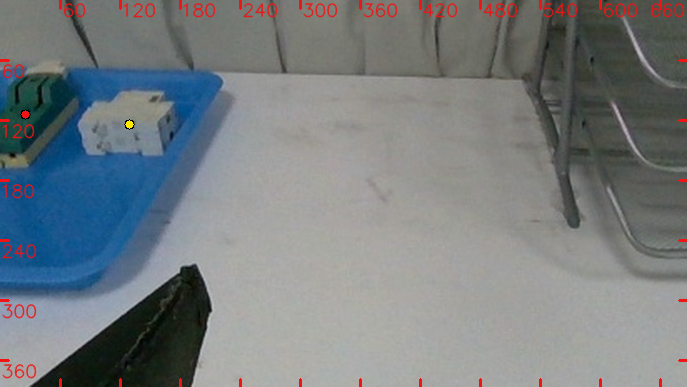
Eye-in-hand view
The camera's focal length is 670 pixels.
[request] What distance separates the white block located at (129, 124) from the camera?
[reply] I'd estimate 59.1 cm.
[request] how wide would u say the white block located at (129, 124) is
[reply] It measures about 8.4 cm.
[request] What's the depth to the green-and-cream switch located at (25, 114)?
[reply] Looks like 61.3 cm.
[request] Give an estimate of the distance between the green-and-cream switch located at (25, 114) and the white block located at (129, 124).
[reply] Roughly 10.9 cm in a straight line.
